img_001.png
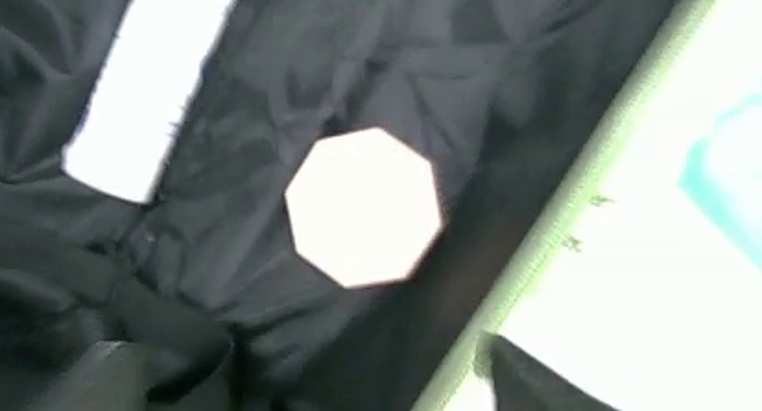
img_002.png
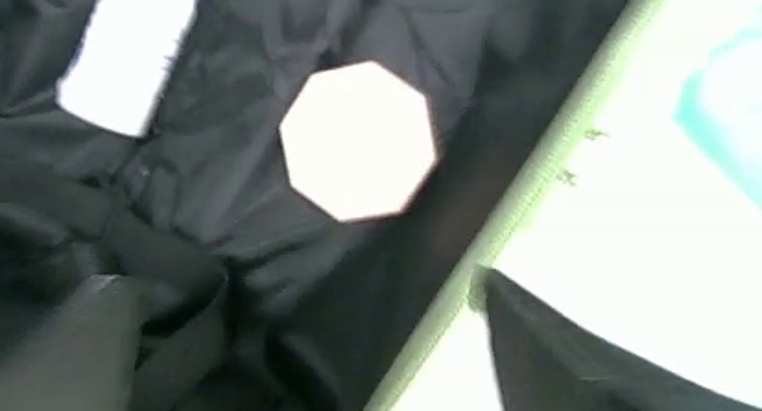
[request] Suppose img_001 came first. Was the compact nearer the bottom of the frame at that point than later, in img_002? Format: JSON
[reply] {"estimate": "yes"}
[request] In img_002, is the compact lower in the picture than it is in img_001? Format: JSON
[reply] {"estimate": "no"}
